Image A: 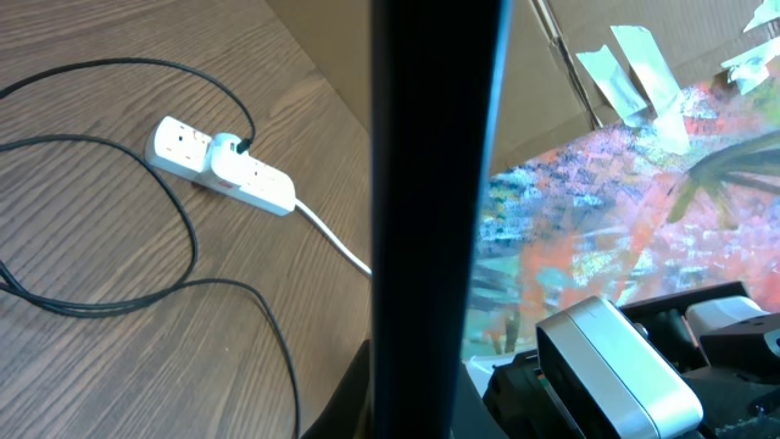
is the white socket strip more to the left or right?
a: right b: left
b
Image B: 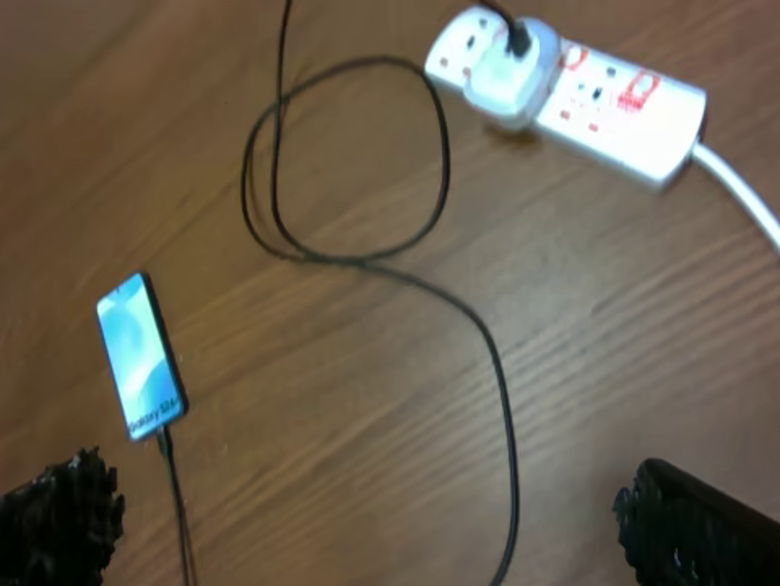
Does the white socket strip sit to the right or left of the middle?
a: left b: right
b
